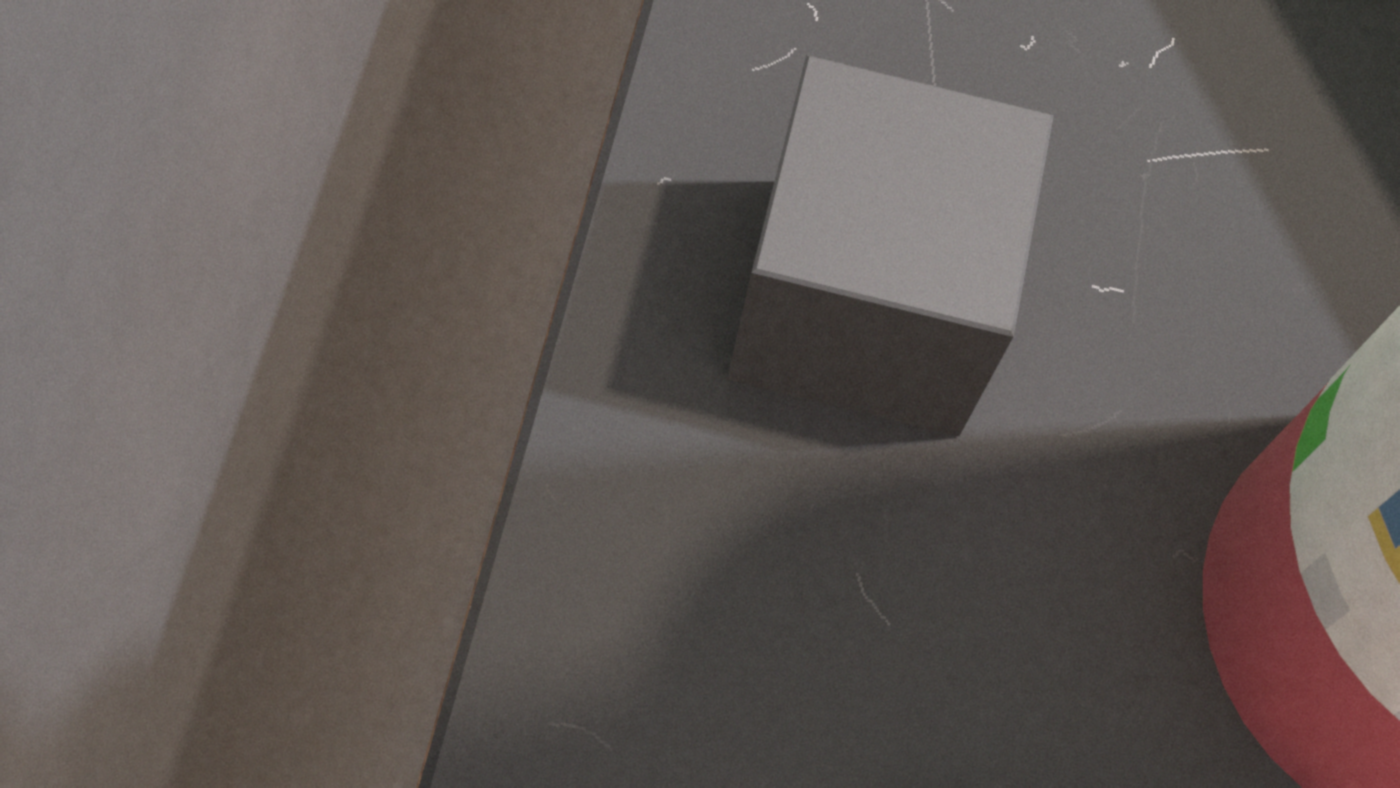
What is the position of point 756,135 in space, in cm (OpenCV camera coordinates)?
(1.0, -4.7, 34.3)

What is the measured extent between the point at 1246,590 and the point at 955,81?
0.11 meters

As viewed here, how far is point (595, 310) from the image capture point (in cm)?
32.6

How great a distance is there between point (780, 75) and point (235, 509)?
170 mm

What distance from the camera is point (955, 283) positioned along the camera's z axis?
287 millimetres

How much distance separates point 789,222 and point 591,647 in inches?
2.94

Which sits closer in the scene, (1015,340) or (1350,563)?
(1350,563)

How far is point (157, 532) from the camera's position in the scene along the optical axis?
1.228ft

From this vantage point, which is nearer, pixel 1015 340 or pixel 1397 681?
pixel 1397 681

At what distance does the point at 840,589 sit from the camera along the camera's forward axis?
12.17 inches

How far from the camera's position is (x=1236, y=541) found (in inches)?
11.82

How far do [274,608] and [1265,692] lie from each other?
11.30 inches

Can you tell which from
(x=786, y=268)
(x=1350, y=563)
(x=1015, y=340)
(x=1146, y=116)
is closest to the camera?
(x=1350, y=563)

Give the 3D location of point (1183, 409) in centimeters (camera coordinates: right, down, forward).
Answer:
(8.4, 0.3, 32.7)

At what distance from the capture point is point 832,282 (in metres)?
0.29

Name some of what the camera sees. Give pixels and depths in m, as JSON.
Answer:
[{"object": "block", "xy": [892, 247], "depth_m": 0.289}]

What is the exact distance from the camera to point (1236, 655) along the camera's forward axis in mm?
301

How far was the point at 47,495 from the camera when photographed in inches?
12.07
